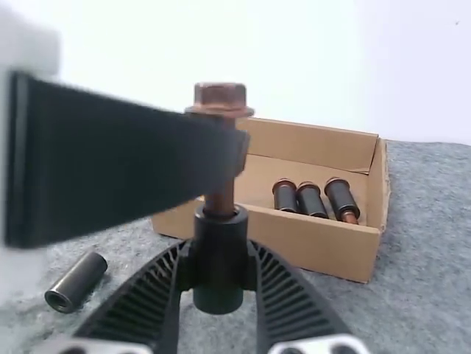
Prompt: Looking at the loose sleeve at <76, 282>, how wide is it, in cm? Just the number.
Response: 1.9

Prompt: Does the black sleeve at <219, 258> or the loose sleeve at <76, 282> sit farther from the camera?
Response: loose sleeve

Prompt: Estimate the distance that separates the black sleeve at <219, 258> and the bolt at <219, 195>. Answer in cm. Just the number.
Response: 2.1

